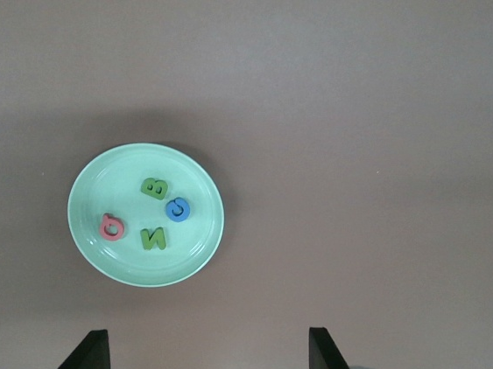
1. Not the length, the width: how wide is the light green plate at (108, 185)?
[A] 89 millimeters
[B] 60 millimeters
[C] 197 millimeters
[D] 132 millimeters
C
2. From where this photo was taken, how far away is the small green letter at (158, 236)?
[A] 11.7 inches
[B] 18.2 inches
B
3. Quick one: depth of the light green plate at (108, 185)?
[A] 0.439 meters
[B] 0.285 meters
A
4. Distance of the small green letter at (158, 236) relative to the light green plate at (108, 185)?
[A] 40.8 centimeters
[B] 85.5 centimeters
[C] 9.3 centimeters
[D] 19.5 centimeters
C
